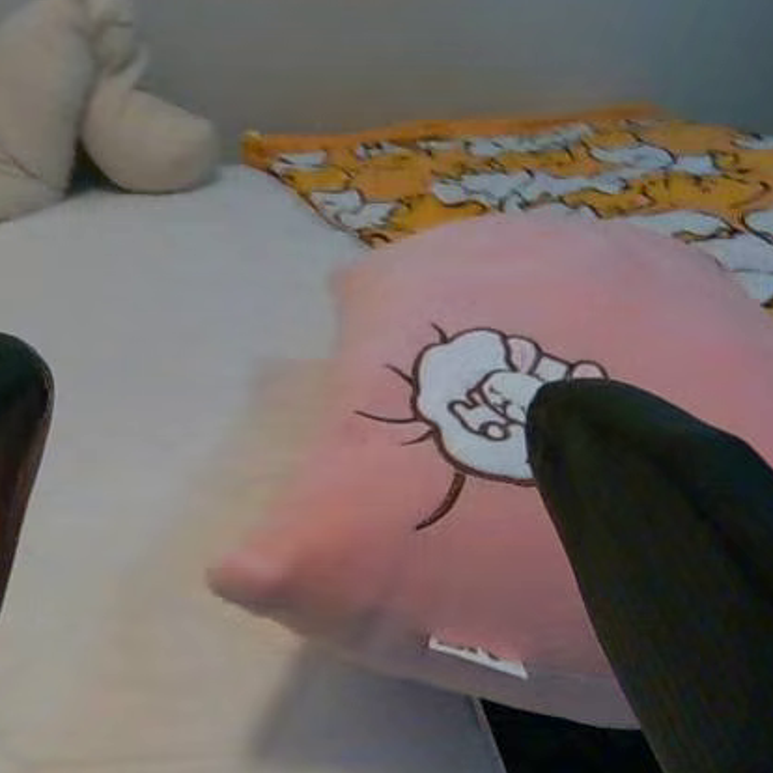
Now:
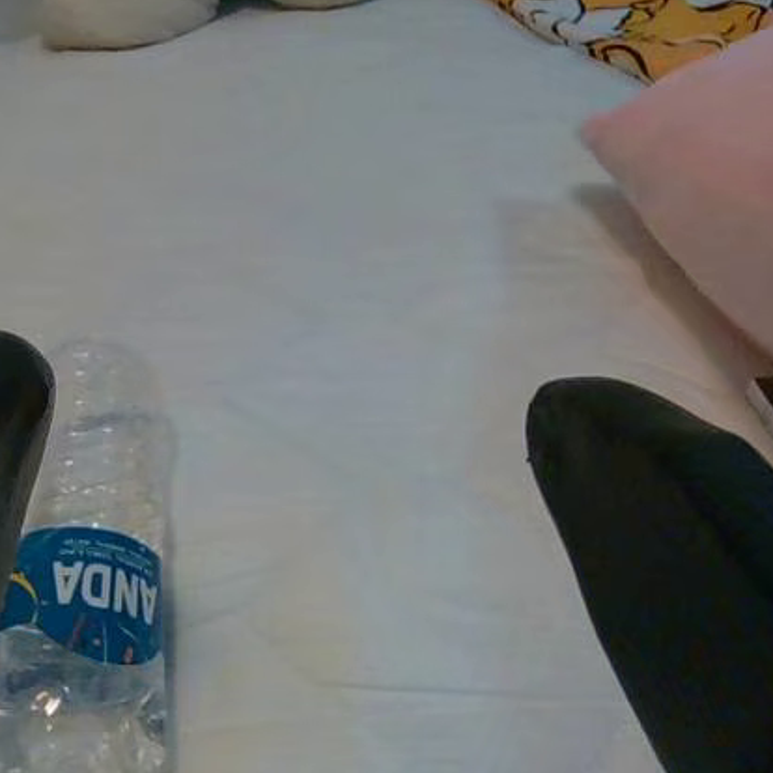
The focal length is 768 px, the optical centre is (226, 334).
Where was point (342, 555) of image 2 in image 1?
[67, 652]
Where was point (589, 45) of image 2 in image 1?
[359, 232]
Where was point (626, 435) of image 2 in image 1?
on the gripper
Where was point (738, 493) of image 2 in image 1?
on the gripper
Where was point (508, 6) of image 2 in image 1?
[308, 197]
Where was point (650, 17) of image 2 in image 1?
[409, 211]
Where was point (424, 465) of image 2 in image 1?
[149, 577]
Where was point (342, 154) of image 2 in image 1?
[144, 320]
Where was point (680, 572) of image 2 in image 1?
on the gripper
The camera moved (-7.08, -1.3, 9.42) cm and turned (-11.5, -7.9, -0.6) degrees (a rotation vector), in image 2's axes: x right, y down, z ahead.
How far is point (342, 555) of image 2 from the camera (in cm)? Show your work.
In image 1: (67, 652)
Lens distortion: small
With the camera's turn undone = (67, 652) rotated by (11.5, 7.9, 0.6) degrees = (179, 478)
Parallax in x = 179 - 342 = -163 px
Pixels from centre = 179 - 226 = -47 px
Depth = (focal length * move right - pixels from centre * move ahead) / parallax = (768 * (-7.08) - (-47) * 9.42) / (-163) = (-5437.44 - (-442.74)) / (-163) = -4994.7 / (-163) = 30.6 cm
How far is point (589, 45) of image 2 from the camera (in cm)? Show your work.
In image 1: (359, 232)
Lens distortion: small
With the camera's turn undone = (359, 232) rotated by (11.5, 7.9, 0.6) degrees = (483, 64)
Parallax in x = 483 - 589 = -106 px
Pixels from centre = 483 - 226 = 257 px
Depth = (focal length * move right - pixels from centre * move ahead) / parallax = (768 * (-7.08) - 257 * 9.42) / (-106) = (-5437.44 - 2420.94) / (-106) = -7858.38 / (-106) = 74.1 cm
